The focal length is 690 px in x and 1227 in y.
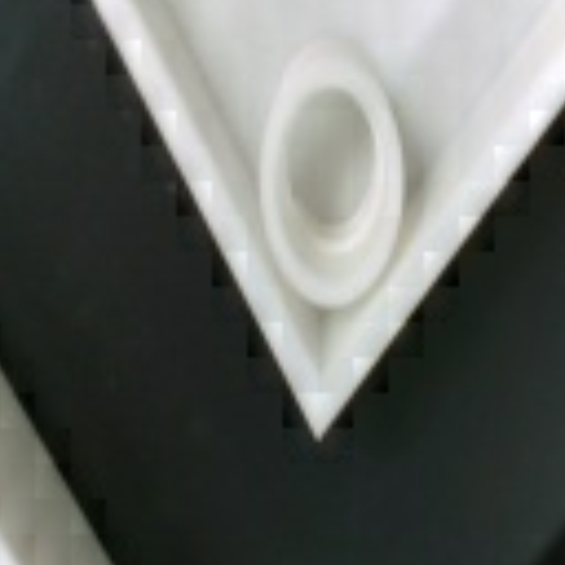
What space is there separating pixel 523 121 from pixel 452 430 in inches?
2.41

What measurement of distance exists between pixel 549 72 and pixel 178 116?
3.14 inches

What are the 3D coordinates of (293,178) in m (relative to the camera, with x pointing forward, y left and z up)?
(0.178, -0.003, 0.015)

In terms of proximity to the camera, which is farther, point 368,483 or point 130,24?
point 368,483

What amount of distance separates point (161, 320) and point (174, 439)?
0.020 m

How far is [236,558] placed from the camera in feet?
0.661

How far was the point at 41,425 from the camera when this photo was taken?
199 millimetres

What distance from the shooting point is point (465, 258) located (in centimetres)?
18.3

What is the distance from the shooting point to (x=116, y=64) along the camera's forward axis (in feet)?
0.597

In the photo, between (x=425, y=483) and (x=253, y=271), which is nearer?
(x=253, y=271)

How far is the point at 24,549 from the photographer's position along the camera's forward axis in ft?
0.582

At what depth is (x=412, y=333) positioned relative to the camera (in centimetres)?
18.7

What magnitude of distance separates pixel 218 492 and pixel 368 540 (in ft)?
0.142

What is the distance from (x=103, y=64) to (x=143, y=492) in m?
0.067

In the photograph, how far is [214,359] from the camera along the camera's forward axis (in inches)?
7.58

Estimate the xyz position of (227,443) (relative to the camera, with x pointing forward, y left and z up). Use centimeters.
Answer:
(19.6, 1.5, -2.5)

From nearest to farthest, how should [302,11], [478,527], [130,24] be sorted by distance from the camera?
[130,24] → [302,11] → [478,527]

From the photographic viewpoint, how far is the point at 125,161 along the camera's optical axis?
0.610 feet

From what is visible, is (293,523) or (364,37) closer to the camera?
(364,37)

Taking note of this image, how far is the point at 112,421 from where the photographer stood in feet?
0.647

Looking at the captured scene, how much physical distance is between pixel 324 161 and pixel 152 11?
4.6 cm

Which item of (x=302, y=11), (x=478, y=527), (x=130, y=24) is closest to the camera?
(x=130, y=24)

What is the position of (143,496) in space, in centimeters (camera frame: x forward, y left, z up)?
(20.0, 3.9, -3.4)
